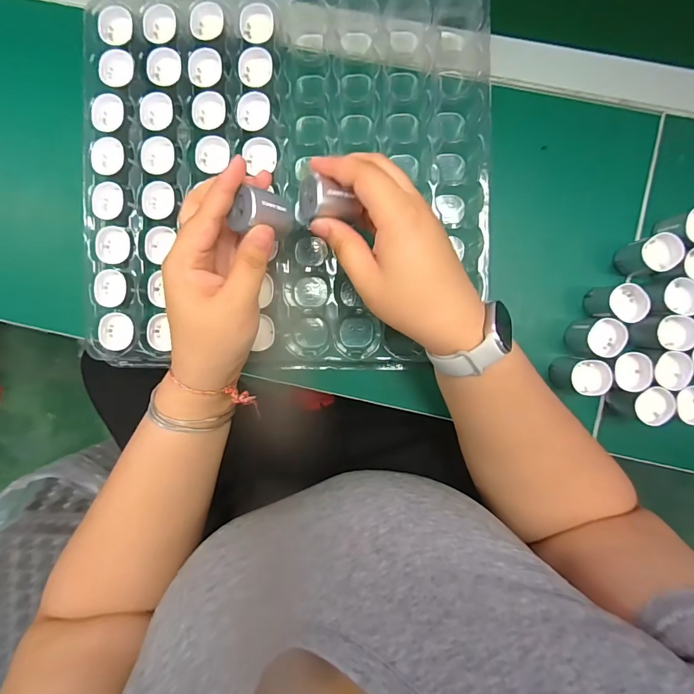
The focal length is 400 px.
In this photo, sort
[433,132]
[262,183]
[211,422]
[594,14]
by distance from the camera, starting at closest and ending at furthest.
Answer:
[262,183]
[211,422]
[433,132]
[594,14]

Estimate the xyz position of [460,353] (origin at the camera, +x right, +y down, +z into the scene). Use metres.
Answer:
(0.070, 0.003, 0.253)

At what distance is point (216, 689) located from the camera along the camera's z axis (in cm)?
19.7

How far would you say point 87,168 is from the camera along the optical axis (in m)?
0.306

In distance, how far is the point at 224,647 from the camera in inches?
8.43

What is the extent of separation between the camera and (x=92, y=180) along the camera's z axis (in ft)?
1.018

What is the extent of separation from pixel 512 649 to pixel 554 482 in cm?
14.3

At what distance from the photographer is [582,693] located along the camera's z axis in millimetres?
166

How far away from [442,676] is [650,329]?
0.290 metres

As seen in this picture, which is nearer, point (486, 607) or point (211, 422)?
point (486, 607)

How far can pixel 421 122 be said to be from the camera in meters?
0.341

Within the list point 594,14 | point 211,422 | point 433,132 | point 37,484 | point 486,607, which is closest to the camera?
point 486,607

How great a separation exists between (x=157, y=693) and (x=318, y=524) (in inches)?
4.42

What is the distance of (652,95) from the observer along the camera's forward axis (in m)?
0.459

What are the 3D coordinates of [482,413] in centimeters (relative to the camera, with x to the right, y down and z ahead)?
(9.5, 4.6, 28.9)

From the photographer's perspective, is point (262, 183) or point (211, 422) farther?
point (211, 422)

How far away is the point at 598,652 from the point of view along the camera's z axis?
177 mm

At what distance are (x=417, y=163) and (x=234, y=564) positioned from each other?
34.0 cm

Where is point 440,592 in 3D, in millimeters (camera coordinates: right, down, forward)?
(47, 124, 213)

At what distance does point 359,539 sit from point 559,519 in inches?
6.29

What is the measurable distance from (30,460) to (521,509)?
1337mm

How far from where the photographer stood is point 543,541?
311 mm

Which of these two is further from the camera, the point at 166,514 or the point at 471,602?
the point at 166,514
